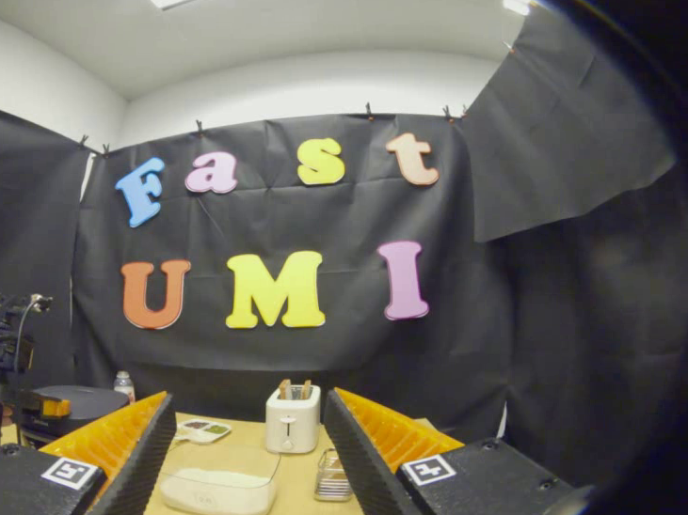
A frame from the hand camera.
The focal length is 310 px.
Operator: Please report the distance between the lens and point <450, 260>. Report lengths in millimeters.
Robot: 1155 millimeters
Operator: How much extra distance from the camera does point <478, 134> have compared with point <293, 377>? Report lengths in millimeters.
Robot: 210 millimeters
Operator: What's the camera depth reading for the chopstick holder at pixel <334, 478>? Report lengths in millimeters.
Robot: 409 millimeters
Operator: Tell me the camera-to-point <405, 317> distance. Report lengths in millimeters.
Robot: 1084 millimeters
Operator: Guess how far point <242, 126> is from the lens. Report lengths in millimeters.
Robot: 1316 millimeters
